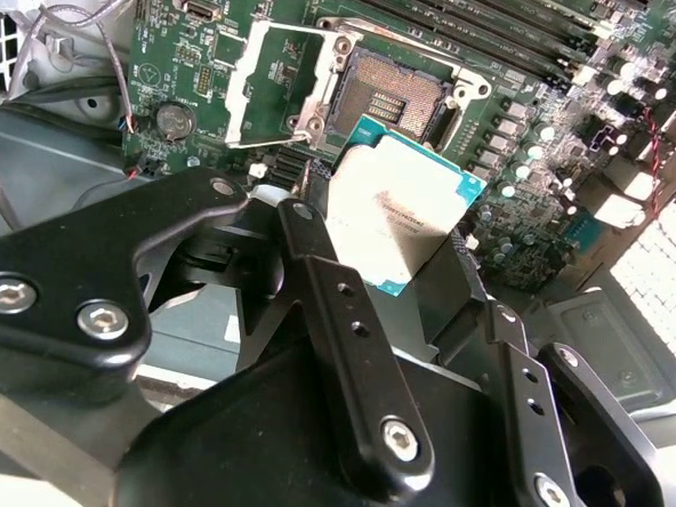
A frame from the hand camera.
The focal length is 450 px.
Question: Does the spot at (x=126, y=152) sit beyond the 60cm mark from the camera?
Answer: No.

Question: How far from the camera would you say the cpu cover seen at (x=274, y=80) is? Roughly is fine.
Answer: 25cm.

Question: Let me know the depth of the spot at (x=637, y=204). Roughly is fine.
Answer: 26cm.

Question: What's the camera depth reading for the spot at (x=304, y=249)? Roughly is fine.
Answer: 10cm.

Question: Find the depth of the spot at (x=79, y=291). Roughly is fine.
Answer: 7cm.

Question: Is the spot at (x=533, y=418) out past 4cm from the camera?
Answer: Yes.

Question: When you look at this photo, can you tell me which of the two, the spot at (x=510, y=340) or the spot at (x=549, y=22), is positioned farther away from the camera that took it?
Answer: The spot at (x=549, y=22).

